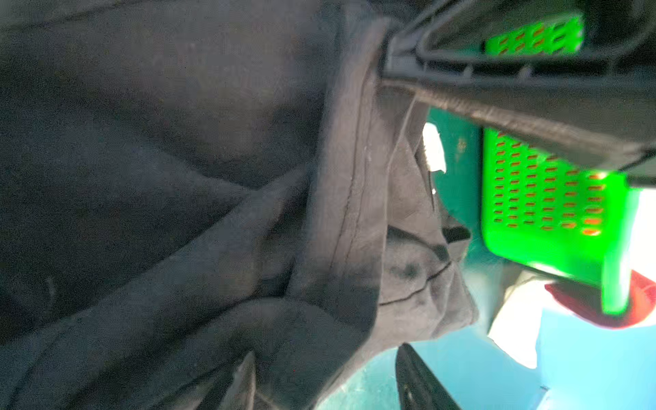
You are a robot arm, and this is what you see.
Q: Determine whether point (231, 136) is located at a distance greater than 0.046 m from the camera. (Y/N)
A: Y.
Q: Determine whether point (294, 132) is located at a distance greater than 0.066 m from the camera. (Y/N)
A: Y.
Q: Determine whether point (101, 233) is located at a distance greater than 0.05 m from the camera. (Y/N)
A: Y.
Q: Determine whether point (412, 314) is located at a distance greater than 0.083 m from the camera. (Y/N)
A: Y.
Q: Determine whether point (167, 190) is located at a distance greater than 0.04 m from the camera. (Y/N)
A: Y.
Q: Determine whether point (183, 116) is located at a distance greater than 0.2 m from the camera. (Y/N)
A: N.
